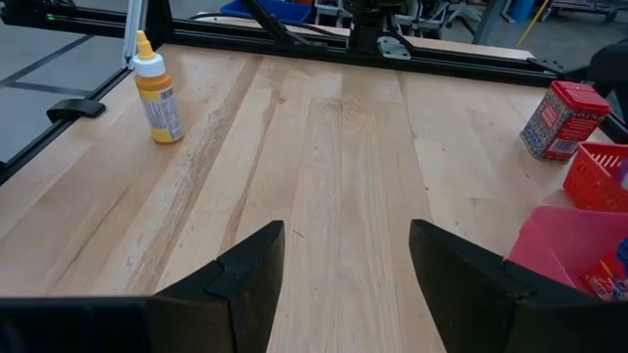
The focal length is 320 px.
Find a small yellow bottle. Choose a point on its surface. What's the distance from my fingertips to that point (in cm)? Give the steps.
Where the fingertips would meet: at (346, 233), depth ≈ 10.9 cm
Small yellow bottle: at (153, 81), depth ≈ 31.5 cm
Forward = object depth - fingertip depth = 31.5 - 10.9 = 20.6 cm
Right of the fingertips ≈ -17.3 cm
Down from the fingertips ≈ -11.6 cm
Straight-line distance = √(forward² + right² + down²) = √(20.6² + (-17.3)² + (-11.6)²) = 29.3 cm
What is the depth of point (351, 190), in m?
0.336
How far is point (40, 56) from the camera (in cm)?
223.8
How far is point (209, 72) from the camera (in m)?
0.504
